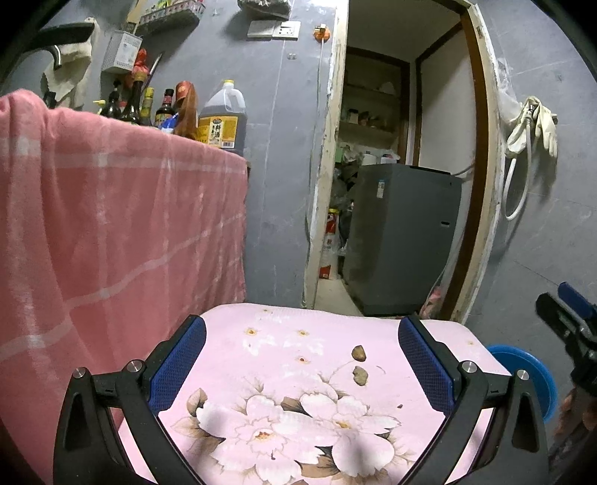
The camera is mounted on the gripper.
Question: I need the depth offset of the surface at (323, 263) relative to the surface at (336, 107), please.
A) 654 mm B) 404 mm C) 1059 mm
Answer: C

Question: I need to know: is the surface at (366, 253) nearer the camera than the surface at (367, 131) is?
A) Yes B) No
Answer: A

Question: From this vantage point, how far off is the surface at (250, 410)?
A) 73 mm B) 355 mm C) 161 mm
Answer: C

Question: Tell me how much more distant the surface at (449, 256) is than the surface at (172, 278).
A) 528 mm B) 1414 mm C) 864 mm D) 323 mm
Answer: C

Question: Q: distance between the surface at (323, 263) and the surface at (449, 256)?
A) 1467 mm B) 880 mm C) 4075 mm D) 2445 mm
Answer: B

